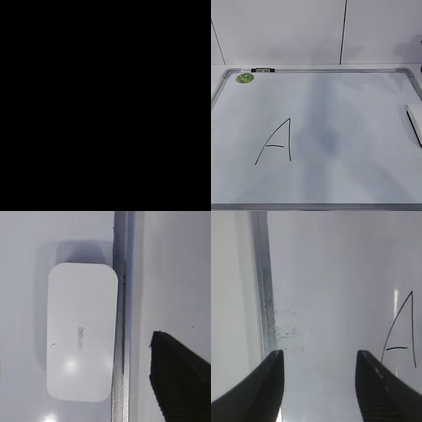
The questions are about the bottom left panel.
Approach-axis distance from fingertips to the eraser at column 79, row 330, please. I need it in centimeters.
10.7cm.
